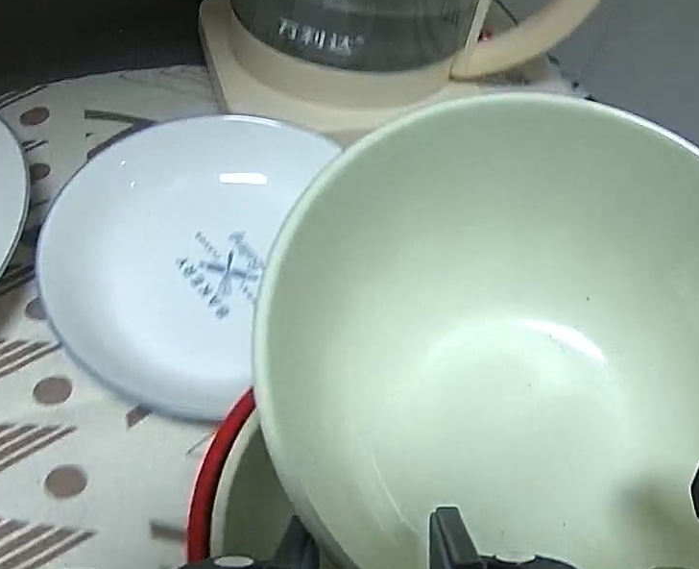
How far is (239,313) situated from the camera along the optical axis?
1.099 feet

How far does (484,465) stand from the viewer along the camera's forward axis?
0.651ft

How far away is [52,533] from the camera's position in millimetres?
261

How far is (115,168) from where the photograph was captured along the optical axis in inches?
13.66

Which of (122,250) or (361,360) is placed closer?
(361,360)

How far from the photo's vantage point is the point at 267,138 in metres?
0.375

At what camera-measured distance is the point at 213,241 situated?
1.172ft

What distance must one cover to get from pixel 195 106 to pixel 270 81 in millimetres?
52

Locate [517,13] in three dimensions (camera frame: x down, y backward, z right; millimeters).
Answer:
(-260, -634, 155)

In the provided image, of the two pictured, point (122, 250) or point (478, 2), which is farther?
point (478, 2)

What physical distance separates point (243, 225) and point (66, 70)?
0.579 ft

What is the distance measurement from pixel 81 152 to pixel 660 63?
0.669m

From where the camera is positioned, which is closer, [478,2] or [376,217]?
[376,217]

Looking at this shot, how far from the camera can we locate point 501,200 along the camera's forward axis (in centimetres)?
19.8

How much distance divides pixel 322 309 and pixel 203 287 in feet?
0.584

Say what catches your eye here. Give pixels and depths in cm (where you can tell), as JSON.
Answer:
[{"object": "red-rimmed bowl", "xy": [244, 535]}, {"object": "patterned cloth", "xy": [4, 449], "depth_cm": 27.8}]

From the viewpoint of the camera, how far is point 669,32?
725 millimetres

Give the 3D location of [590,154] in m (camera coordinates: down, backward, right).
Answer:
(-0.038, -0.191, 0.067)
